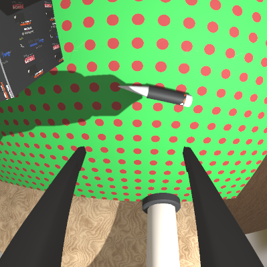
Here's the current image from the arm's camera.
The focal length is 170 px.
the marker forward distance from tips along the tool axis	0.083 metres
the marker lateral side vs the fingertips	right
